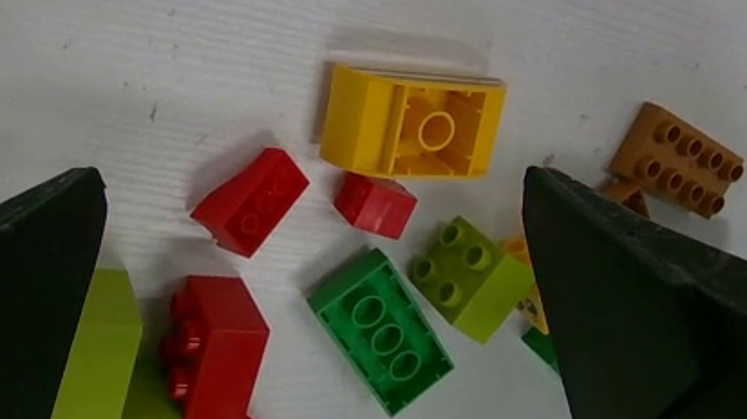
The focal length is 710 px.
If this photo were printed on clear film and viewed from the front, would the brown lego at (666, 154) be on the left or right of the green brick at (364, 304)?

right

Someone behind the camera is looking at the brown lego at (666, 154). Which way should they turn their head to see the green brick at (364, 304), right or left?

left

